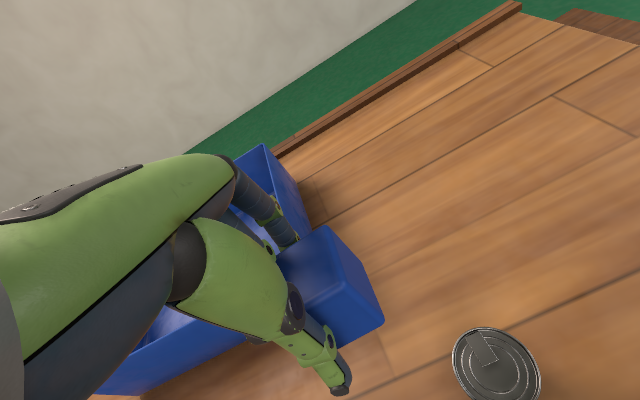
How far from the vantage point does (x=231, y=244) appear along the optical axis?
0.08m

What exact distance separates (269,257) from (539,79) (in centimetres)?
63.2

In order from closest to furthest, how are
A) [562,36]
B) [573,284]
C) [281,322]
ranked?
1. [281,322]
2. [573,284]
3. [562,36]

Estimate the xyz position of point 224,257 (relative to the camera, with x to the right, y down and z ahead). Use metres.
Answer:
(-0.027, 0.016, 0.079)

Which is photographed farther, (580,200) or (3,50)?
(3,50)

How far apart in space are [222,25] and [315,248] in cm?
295.6

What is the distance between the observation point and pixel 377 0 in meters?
2.70

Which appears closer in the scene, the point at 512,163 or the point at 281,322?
the point at 281,322

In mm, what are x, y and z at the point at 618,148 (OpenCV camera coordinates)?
(415, -72, 385)

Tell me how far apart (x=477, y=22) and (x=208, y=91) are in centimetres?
274.4

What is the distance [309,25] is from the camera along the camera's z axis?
268.2 cm

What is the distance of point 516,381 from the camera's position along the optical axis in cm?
21.7

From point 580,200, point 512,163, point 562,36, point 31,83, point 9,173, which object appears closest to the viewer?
point 580,200

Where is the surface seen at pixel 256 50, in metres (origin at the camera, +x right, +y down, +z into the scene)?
(-0.620, -1.460, 2.701)

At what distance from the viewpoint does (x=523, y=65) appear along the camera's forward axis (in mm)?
541

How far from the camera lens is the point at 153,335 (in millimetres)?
570

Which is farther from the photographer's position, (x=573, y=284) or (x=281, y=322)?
(x=573, y=284)

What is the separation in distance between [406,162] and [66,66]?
10.405 ft

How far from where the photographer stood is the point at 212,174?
3.96 inches

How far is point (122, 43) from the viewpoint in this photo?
2377 mm

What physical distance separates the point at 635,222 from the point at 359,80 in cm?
237.1

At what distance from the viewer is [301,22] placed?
264.6 centimetres

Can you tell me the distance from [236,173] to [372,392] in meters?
0.36
